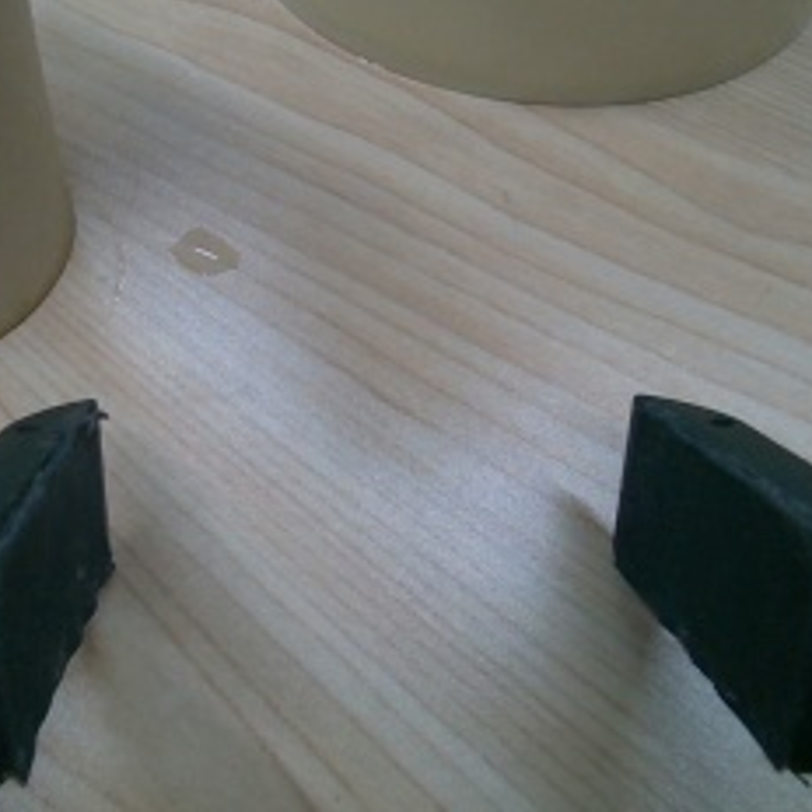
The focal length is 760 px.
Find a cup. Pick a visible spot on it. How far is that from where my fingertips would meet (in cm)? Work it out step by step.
Where the fingertips would meet: at (356, 436), depth ≈ 11.2 cm
Cup: at (537, 36), depth ≈ 13.8 cm
Forward = object depth − fingertip depth = 13.8 − 11.2 = 2.6 cm
Right of the fingertips ≈ 3.5 cm
Down from the fingertips ≈ -7.1 cm
Distance = √(forward² + right² + down²) = √(2.6² + 3.5² + (-7.1)²) = 8.3 cm
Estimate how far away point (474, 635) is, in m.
0.099
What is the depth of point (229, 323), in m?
0.123
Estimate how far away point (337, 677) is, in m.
0.096
